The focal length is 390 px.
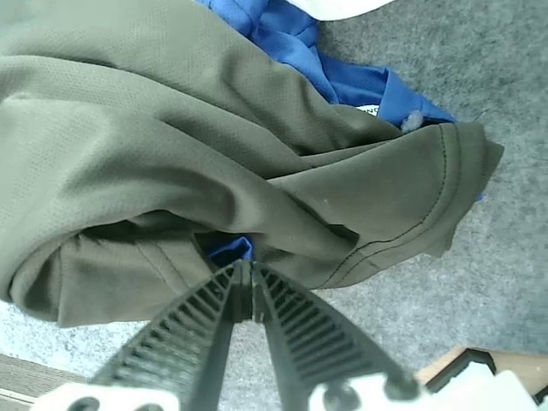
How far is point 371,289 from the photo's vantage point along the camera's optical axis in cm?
23.7

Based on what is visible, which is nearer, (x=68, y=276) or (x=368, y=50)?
(x=68, y=276)

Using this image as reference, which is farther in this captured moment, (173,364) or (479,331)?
(479,331)

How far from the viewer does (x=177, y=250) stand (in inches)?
5.73

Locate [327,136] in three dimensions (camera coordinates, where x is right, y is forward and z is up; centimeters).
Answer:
(2.4, 17.1, 3.1)

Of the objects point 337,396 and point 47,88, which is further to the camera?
point 47,88

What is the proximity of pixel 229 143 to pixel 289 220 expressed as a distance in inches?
1.66

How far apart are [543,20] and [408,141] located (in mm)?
100

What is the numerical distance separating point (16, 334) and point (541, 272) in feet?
1.15

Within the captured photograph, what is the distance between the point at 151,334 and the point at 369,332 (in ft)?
0.60

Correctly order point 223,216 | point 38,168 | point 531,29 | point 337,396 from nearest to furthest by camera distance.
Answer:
point 337,396
point 38,168
point 223,216
point 531,29

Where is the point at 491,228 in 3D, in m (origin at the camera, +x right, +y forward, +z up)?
(0.123, 0.217, -0.012)

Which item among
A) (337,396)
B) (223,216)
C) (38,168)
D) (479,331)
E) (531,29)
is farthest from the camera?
(479,331)

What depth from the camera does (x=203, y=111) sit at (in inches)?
5.78

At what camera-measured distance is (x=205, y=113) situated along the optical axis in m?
0.15

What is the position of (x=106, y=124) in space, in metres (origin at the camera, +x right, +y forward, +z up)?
(-0.055, 0.129, 0.027)

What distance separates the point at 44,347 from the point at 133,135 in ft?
0.77

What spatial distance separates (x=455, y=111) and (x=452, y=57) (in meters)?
0.03

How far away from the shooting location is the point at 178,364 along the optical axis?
8.4cm

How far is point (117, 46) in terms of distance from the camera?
0.15 m

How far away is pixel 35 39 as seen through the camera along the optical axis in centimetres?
15.5

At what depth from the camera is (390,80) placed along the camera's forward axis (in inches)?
7.59

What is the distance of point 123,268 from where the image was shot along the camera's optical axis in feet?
0.47
